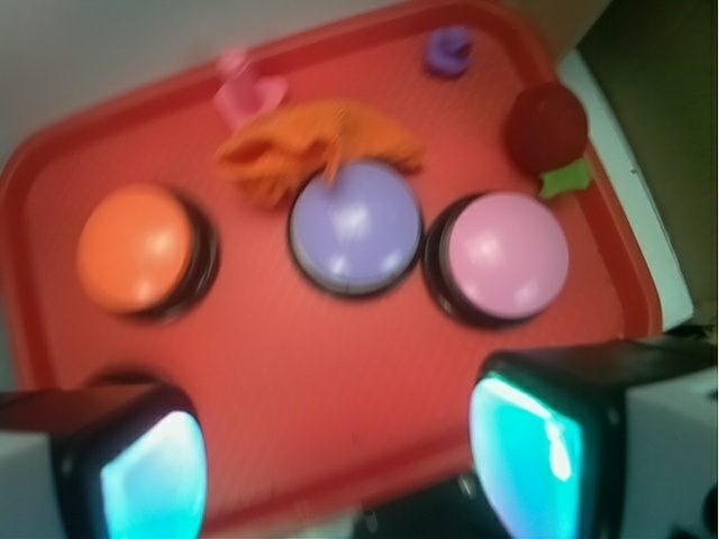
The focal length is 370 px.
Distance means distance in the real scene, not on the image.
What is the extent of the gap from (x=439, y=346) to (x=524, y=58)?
0.22 meters

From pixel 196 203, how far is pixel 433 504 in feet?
0.79

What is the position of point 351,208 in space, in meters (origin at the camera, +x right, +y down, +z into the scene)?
(0.006, -0.038, 0.213)

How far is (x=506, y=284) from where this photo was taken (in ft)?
0.68

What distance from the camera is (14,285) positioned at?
0.24 metres

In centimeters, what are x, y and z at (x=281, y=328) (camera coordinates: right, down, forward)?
(-3.9, 3.5, 24.1)

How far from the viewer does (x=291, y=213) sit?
0.718ft

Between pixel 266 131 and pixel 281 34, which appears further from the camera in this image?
pixel 281 34

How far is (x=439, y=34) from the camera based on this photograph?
0.826ft

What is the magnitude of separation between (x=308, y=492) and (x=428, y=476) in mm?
74

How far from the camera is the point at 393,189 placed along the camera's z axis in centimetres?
21.6

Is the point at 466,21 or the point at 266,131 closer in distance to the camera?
the point at 266,131

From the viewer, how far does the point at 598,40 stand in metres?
0.25

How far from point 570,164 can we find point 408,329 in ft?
0.48

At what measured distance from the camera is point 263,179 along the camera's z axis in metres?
0.20

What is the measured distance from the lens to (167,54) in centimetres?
24.1

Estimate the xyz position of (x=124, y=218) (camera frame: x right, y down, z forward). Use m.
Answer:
(-0.131, -0.034, 0.218)

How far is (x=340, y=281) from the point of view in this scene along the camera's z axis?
214 mm

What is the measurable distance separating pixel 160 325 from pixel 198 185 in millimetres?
98

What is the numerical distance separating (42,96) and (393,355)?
296mm

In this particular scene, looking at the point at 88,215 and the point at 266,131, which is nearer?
the point at 266,131
